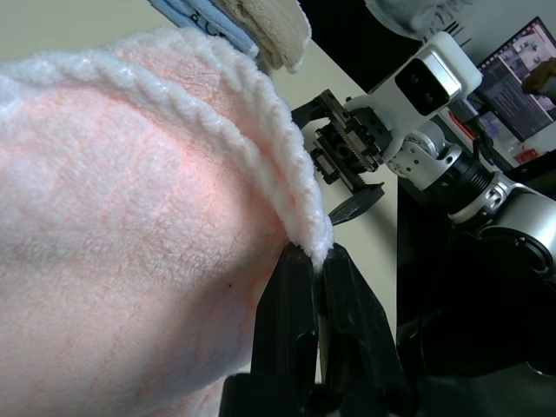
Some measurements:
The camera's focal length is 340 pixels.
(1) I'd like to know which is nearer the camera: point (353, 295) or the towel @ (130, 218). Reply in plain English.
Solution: That's point (353, 295).
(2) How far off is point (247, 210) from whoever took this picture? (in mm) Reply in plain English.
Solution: The depth is 136 millimetres.
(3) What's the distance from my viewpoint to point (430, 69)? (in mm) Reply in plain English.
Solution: Maybe 233 millimetres.
